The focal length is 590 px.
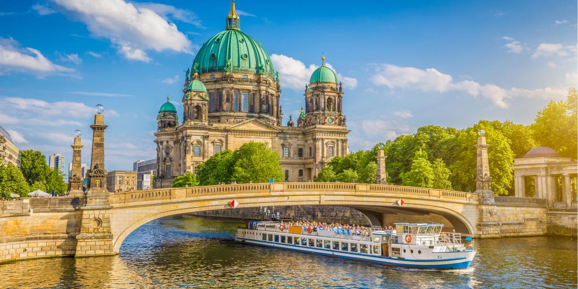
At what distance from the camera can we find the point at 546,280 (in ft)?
109

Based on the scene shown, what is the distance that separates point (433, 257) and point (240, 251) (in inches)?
611

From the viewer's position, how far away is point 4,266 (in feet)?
113

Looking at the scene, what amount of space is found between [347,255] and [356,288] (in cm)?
1096

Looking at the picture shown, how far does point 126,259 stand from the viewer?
39.1 meters

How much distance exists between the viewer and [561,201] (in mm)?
57844

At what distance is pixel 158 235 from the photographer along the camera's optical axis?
5775 centimetres

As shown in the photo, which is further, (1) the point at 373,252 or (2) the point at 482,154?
(2) the point at 482,154

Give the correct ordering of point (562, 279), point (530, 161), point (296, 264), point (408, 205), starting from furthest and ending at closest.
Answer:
point (530, 161)
point (408, 205)
point (296, 264)
point (562, 279)

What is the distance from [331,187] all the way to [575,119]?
29621mm

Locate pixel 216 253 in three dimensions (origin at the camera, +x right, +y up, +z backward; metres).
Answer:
(-5.47, -8.19, -44.34)

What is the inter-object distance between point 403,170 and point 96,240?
45492mm

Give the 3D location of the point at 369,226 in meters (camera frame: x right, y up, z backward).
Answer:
(9.26, -9.39, -67.69)

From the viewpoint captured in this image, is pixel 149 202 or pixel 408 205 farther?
pixel 408 205

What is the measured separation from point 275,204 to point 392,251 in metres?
9.02

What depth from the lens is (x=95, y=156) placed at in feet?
129

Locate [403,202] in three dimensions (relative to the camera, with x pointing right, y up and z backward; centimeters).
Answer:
(904, -458, -4653)

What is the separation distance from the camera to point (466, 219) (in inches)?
2019

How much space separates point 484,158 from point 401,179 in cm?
2081

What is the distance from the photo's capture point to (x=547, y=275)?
34719 millimetres

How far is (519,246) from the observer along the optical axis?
4678 centimetres

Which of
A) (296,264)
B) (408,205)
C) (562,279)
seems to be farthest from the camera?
(408,205)
